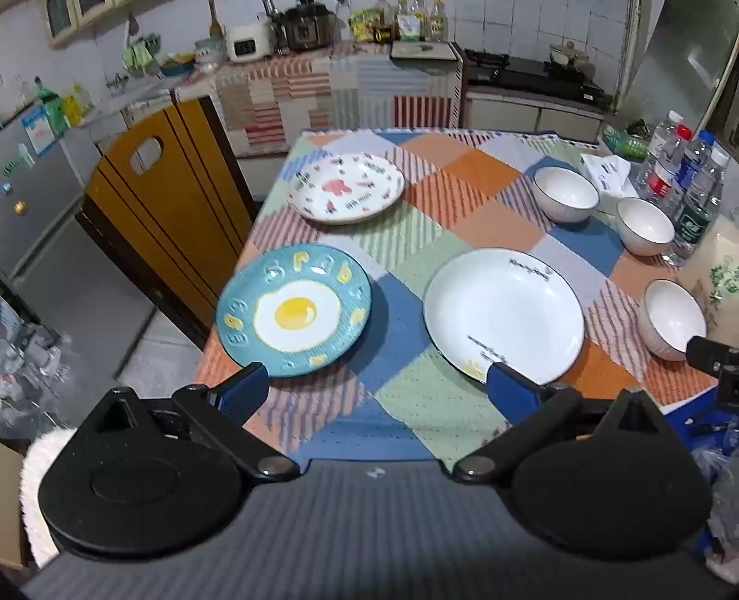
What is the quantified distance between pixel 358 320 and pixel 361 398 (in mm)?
88

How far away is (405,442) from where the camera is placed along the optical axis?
1.048ft

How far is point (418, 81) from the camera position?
1.214 m

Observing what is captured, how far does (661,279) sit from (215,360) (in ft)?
1.964

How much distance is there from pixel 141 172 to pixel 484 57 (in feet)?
4.947

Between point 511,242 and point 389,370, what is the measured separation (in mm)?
273

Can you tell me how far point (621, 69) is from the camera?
2.877 feet

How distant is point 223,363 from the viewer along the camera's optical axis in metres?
0.383

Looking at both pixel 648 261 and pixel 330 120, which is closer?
pixel 648 261

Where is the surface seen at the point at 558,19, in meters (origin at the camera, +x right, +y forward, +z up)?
(0.929, 1.152, 1.351)

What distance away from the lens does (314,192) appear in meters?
0.573

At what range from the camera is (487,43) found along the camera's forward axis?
134.7cm

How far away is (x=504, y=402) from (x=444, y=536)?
9.2 centimetres

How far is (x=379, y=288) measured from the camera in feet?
1.467

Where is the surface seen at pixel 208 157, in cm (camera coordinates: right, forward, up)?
(-35.0, 63.3, 27.4)

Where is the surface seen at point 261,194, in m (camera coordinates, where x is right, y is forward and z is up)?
(-0.601, 1.728, 0.492)

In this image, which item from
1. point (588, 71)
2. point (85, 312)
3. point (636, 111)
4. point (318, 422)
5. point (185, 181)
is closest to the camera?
point (318, 422)

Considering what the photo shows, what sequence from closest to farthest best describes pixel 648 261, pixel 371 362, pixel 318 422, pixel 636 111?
pixel 318 422 → pixel 371 362 → pixel 648 261 → pixel 636 111

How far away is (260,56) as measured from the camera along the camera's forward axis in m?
1.261

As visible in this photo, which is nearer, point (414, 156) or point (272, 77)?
point (414, 156)

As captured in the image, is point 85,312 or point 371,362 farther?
point 85,312

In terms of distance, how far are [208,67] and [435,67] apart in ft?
3.483

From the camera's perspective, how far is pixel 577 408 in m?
0.082
